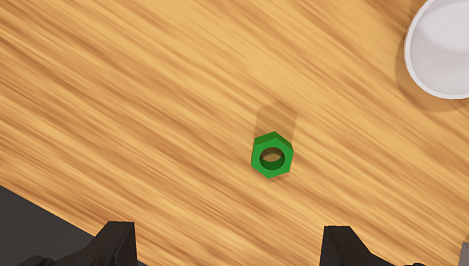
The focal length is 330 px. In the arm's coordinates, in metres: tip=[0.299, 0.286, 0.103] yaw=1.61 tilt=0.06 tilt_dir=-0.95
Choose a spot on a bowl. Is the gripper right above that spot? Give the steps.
Bowl: pixel (439, 48)
Going straight down, the gripper lands at: (241, 119)
Offset right in the picture ≈ 0.148 m
Offset up in the picture ≈ 0.062 m
Picture right, in the arm's axes = (cos(yaw), sin(yaw)) = (cos(1.61), sin(1.61)) = (-0.039, 0.999)
Picture up, in the arm's axes = (-sin(yaw), cos(yaw)) = (-0.999, -0.039)
Move = offset right × picture right + offset up × picture up = 0.148 × (-0.039, 0.999) + 0.062 × (-0.999, -0.039) = (-0.068, 0.145) m
New position = tip + move = (0.299, 0.286) + (-0.068, 0.145) = (0.231, 0.431) m
Distance to move = √((-0.068)² + 0.145²) = 0.160 m
Lined up (within 0.02 m)? 0.160 ≥ 0.02, so no
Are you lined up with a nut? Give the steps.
Nut: pixel (275, 165)
Going straight down, the gripper lands at: (241, 119)
Offset right in the picture ≈ 0.031 m
Offset up in the picture ≈ -0.037 m
Picture right, in the arm's axes = (cos(yaw), sin(yaw)) = (cos(1.61), sin(1.61)) = (-0.039, 0.999)
Picture up, in the arm's axes = (-sin(yaw), cos(yaw)) = (-0.999, -0.039)
Move = offset right × picture right + offset up × picture up = 0.031 × (-0.039, 0.999) + (-0.037) × (-0.999, -0.039) = (0.036, 0.032) m
New position = tip + move = (0.299, 0.286) + (0.036, 0.032) = (0.335, 0.318) m
Distance to move = √(0.036² + 0.032²) = 0.048 m
Lined up (within 0.02 m)? 0.048 ≥ 0.02, so no
